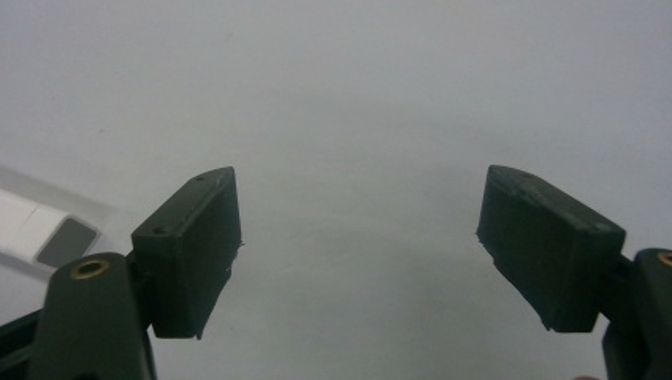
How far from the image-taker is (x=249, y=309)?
0.122 metres

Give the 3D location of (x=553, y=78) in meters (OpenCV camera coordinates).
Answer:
(0.105, -0.054, 0.165)

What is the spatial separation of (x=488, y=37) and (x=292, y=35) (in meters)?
0.105

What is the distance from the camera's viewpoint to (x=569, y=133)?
0.150 meters

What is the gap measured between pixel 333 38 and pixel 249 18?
0.173 ft

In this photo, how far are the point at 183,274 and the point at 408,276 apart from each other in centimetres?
8.2

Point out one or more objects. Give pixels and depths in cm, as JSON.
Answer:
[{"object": "white block", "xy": [38, 230], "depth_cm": 11.8}]

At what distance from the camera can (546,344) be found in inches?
4.40

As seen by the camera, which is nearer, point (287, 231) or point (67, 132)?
point (287, 231)

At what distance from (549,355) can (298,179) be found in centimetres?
10.8

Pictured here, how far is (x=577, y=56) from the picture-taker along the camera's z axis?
17.0 cm

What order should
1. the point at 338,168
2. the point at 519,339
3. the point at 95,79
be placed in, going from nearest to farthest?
the point at 519,339
the point at 338,168
the point at 95,79

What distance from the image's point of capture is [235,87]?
17.2 centimetres

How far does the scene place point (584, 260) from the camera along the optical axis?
0.067 metres

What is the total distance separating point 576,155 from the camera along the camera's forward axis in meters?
0.144

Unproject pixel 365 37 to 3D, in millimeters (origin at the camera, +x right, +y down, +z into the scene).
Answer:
(16, -82, 185)

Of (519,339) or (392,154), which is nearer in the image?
(519,339)

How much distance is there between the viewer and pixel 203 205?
78 millimetres
